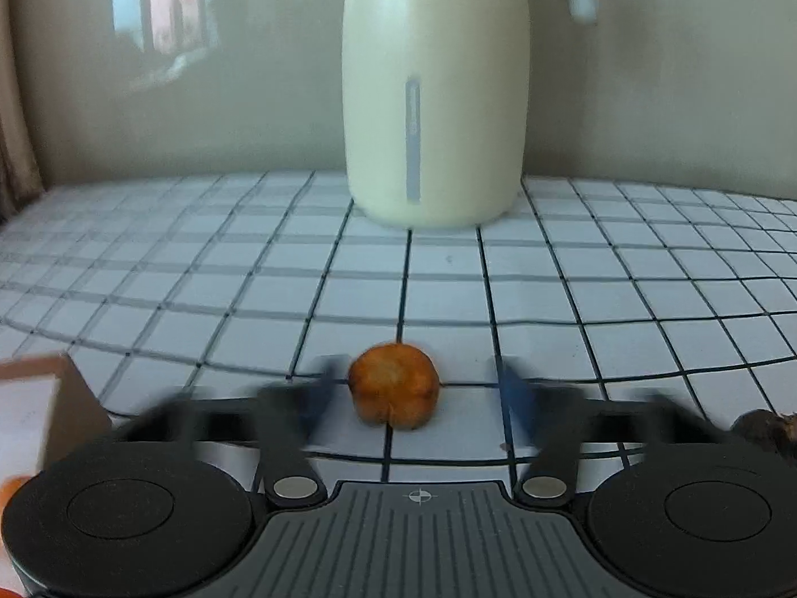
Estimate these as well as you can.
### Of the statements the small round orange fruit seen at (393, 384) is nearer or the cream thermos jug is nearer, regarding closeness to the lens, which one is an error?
the cream thermos jug is nearer

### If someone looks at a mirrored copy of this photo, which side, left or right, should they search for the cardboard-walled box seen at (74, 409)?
right

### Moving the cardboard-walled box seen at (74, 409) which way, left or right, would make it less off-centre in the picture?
right

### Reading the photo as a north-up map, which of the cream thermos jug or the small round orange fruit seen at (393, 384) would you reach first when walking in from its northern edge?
the cream thermos jug

